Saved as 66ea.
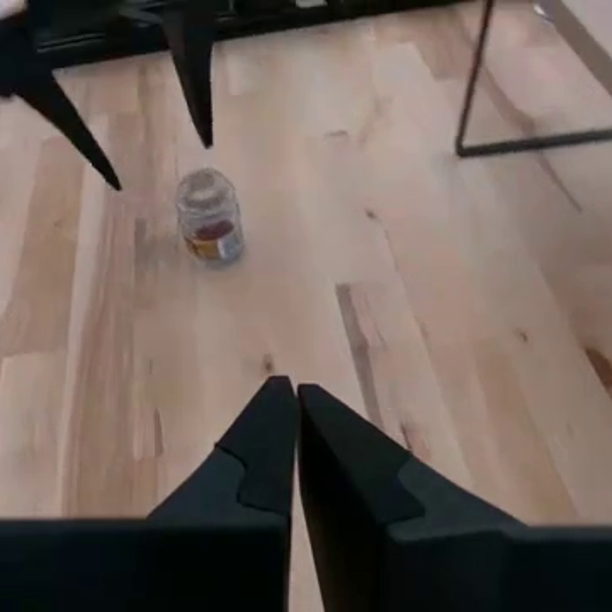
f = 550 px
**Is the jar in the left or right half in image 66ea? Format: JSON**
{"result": "left"}

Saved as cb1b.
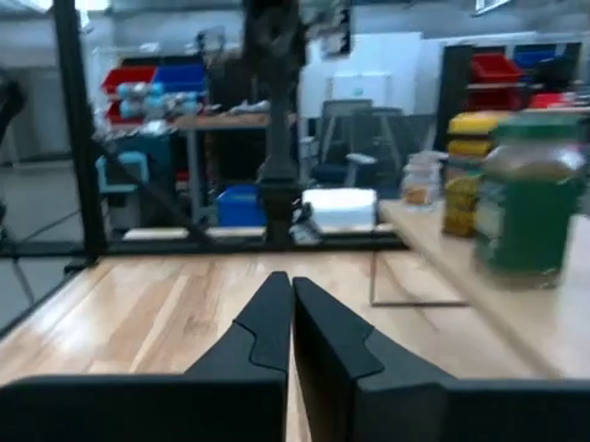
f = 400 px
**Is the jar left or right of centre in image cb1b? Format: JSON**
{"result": "right"}

